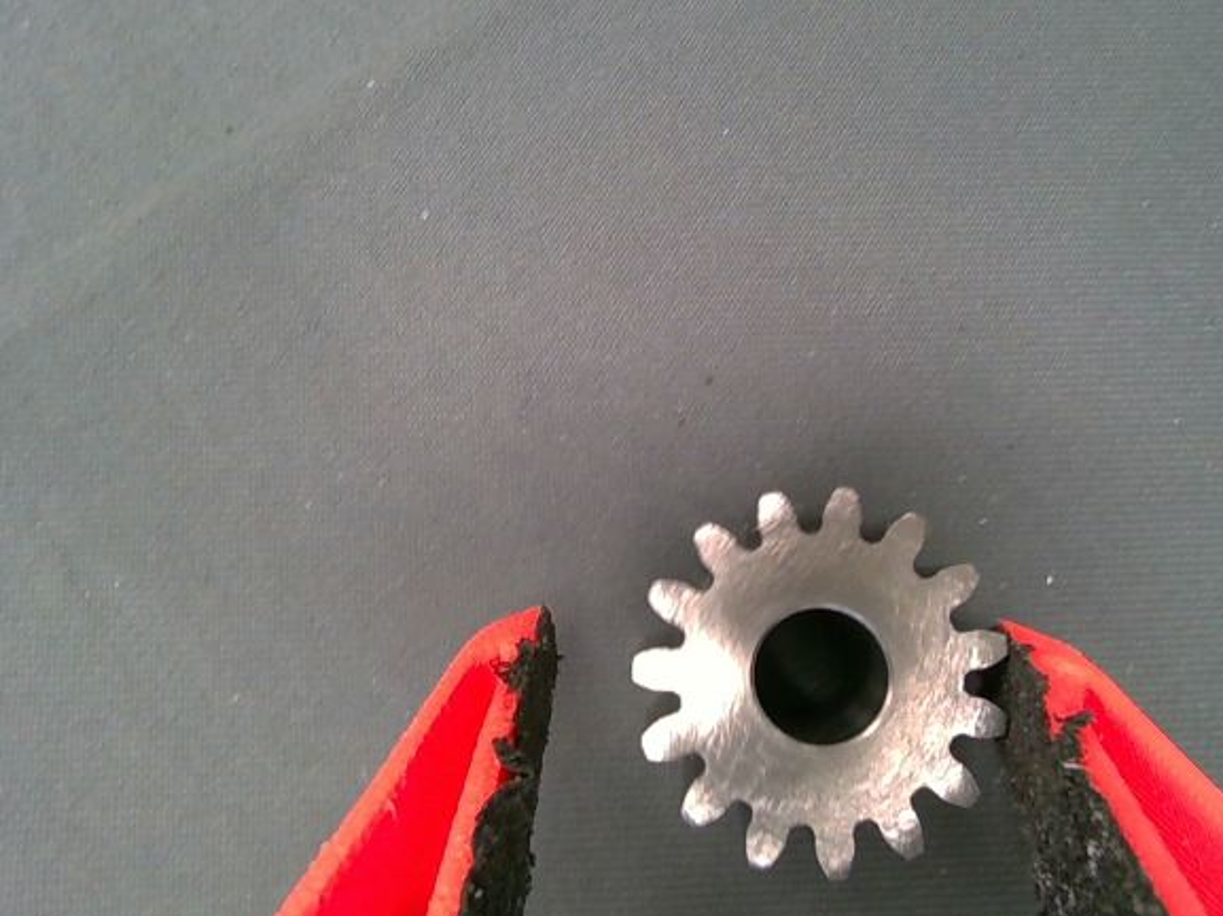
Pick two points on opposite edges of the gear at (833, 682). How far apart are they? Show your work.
Actual size ≈ 3.5 cm
Endpoints: (632, 676), (962, 686)
Apparent size = √((962 - 632)² + (686 - 676)²) = 330 px
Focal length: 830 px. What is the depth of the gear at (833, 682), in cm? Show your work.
Depth = focal length · actual size / apparent size = 830 · 3.5 / 330 = 8.8 cm
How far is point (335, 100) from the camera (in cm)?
12.7
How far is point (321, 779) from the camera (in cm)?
11.3
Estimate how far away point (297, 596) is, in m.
0.116
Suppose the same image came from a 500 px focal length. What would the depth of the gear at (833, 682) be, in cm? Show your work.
Depth = focal length · actual size / apparent size = 500 · 3.5 / 330 = 5.3 cm
